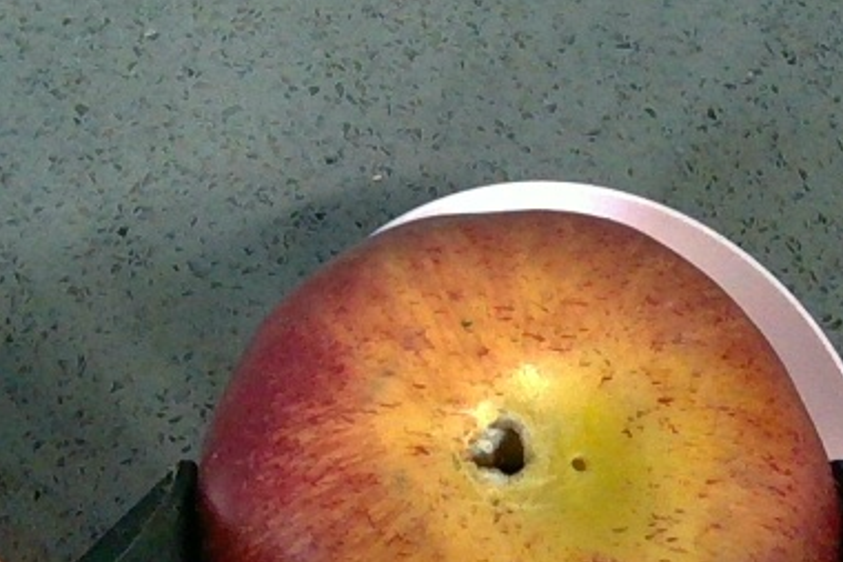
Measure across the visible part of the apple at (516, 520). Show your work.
Physical size ≈ 6.4 cm
Endpoints: (202, 520), (839, 520)
Size in pixels = 839 - 202 = 637 px
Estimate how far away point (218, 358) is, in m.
0.198
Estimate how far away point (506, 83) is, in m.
0.239
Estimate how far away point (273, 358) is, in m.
0.092
